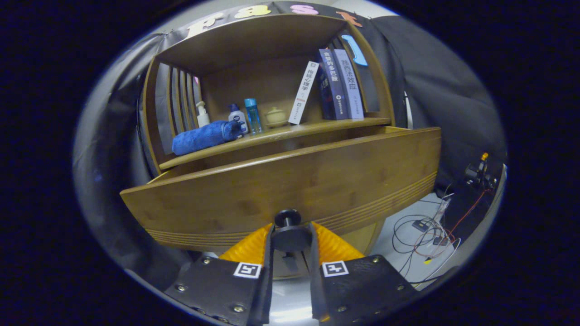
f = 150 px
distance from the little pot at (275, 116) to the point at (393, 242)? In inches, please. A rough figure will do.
37in

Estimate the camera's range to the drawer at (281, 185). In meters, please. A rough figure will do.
0.13m

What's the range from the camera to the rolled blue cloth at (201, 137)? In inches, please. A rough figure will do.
11in

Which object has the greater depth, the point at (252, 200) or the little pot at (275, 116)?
The little pot at (275, 116)

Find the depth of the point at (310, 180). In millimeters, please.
137mm

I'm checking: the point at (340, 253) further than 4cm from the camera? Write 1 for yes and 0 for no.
1

